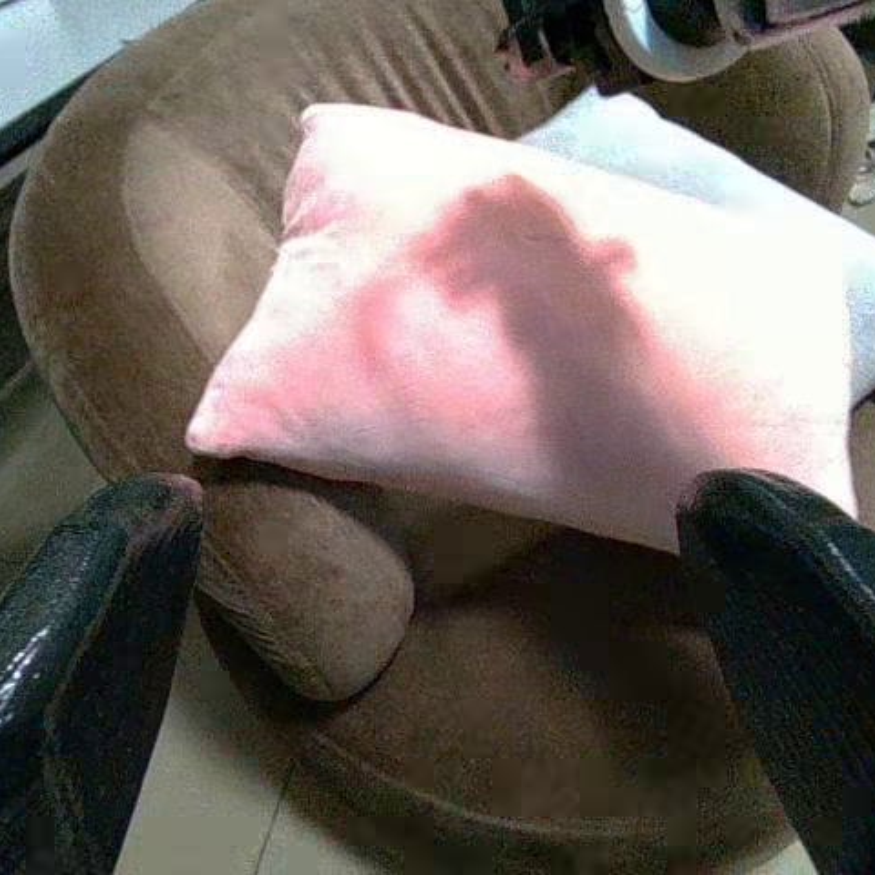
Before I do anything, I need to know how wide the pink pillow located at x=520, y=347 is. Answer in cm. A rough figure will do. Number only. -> 23
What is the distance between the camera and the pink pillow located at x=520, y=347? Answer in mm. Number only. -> 428
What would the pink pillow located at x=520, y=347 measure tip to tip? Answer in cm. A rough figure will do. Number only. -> 36
